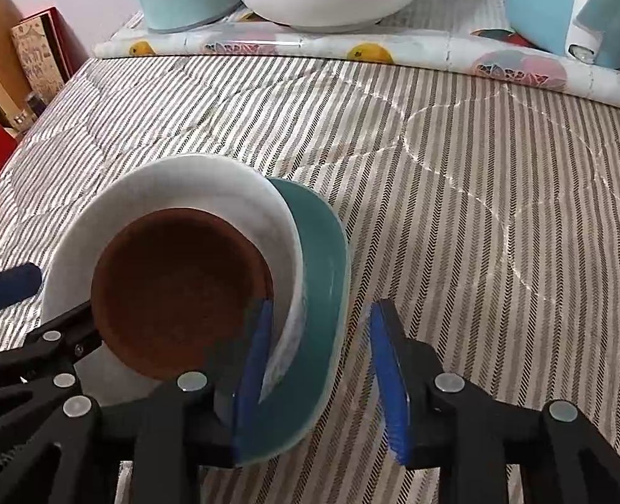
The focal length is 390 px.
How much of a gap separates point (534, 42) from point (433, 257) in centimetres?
24.4

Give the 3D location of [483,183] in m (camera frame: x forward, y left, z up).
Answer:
(0.223, -0.110, 0.042)

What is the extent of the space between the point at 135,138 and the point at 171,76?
84mm

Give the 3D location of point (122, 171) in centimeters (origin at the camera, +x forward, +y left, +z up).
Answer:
(27.8, 15.1, 6.1)

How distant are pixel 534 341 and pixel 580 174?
0.418 ft

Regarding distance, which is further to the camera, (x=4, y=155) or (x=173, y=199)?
(x=4, y=155)

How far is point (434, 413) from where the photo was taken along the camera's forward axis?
73 mm

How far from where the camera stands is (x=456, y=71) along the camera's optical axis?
0.266 m

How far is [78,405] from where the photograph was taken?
0.069 m

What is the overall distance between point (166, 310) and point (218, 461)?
94 mm

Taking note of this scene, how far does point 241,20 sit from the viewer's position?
36.2cm

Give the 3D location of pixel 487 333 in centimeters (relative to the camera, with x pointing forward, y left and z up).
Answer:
(18.2, -9.1, -4.4)

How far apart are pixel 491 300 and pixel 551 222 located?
0.223ft

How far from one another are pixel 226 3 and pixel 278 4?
0.143m

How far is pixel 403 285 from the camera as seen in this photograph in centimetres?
20.2

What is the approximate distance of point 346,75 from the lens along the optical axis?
28.8 centimetres

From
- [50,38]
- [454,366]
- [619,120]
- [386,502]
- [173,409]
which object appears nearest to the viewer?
[173,409]

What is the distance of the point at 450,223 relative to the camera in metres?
0.214

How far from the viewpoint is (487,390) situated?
168mm

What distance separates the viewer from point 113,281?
0.472ft

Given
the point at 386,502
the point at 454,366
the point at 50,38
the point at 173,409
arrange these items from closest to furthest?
the point at 173,409 → the point at 386,502 → the point at 454,366 → the point at 50,38

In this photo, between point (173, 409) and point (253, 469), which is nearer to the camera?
point (173, 409)

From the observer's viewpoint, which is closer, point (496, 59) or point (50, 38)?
point (496, 59)
